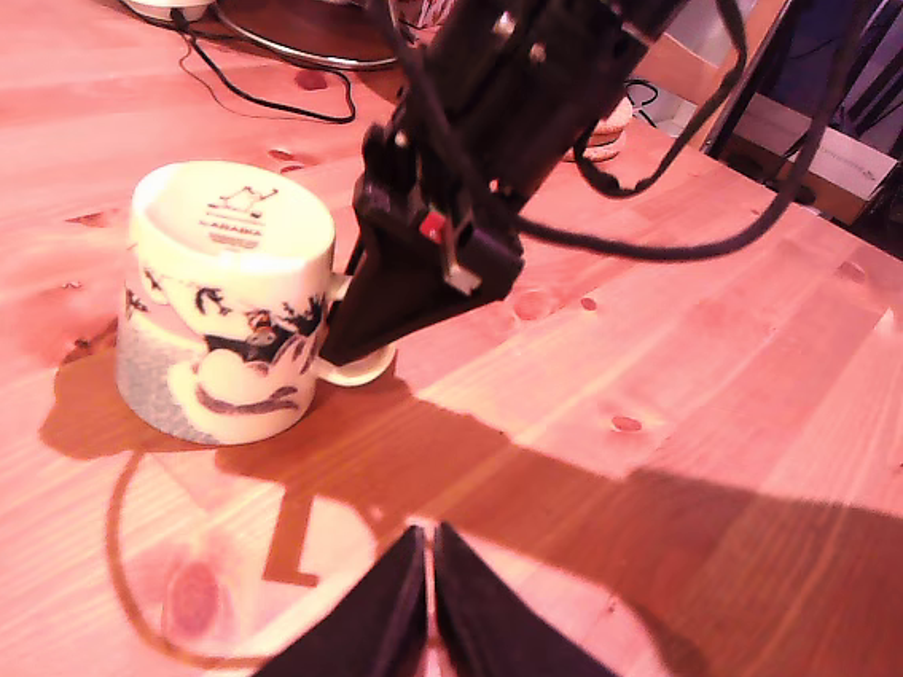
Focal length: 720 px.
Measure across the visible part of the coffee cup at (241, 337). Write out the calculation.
Real size ≈ 11.0 cm
Endpoints: (162, 168), (284, 429)
Size in pixels = √((284 − 162)² + (429 − 168)²) = 288 px
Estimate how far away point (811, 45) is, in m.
2.696
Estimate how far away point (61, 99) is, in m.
0.463
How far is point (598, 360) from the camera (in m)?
0.407
